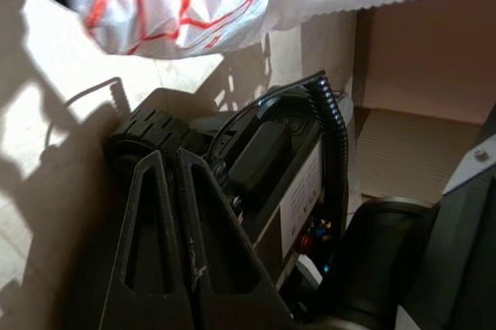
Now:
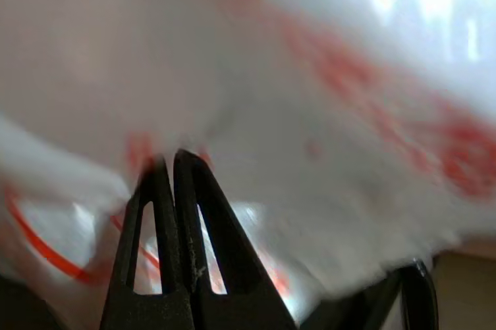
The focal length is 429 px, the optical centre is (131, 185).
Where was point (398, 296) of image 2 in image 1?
[318, 143]
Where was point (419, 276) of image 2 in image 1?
[335, 125]
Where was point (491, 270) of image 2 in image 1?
[411, 126]
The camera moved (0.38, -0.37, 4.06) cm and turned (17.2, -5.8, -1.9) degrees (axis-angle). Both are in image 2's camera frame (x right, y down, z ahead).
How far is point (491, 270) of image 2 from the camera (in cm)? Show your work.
In image 1: (411, 126)
Lens distortion: too large to triangulate
Depth by eye: about 102.7 cm
